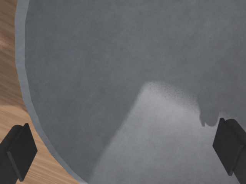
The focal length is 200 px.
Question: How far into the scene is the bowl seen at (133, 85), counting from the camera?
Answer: 11.4 cm

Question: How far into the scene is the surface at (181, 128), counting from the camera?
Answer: 12.7 cm

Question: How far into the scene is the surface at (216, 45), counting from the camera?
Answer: 10.2 cm

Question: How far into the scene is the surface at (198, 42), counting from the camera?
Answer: 10.1 cm

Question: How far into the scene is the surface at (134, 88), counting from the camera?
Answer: 11.5 cm

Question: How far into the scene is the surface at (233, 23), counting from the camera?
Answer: 9.6 cm

